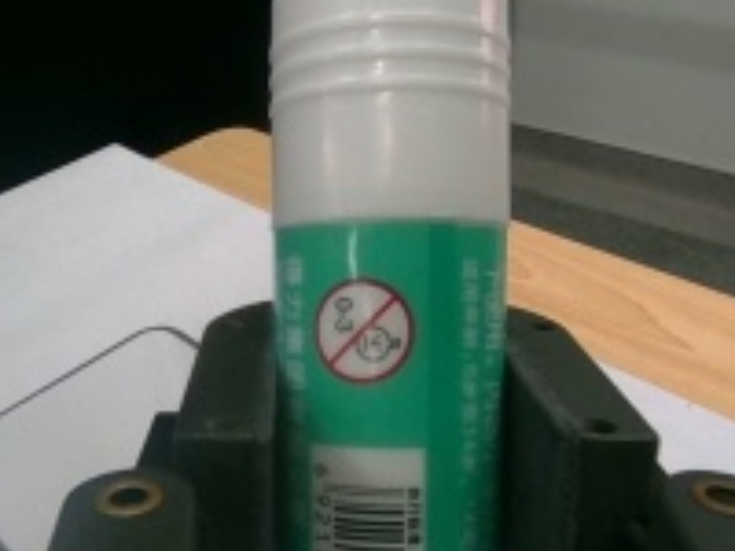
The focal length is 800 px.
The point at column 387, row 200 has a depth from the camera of 8 cm.
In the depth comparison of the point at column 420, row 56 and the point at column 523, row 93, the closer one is the point at column 420, row 56.
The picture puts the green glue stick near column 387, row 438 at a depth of 8 cm.
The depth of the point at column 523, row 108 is 186 cm.
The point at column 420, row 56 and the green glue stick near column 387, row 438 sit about 4 cm from each other.
